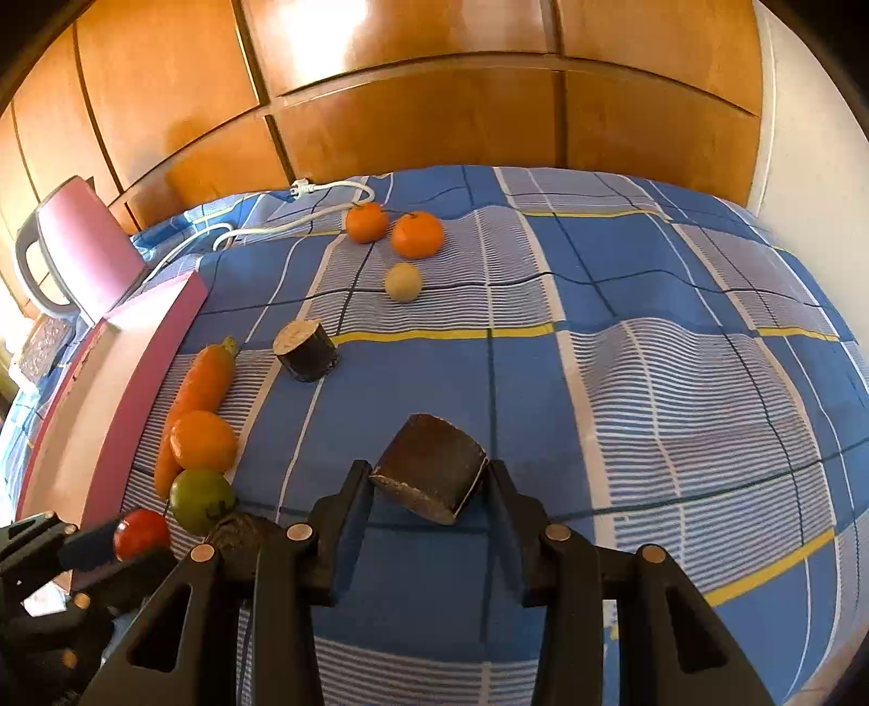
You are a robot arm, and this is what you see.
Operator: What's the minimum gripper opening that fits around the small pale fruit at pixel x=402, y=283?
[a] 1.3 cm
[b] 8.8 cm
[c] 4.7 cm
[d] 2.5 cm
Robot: [d]
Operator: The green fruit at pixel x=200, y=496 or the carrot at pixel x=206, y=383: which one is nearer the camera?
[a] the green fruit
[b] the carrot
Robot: [a]
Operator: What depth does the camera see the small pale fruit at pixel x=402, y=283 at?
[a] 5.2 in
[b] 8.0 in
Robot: [b]
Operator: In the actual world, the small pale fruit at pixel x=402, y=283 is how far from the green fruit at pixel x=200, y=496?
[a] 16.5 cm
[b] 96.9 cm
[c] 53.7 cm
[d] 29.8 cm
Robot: [a]
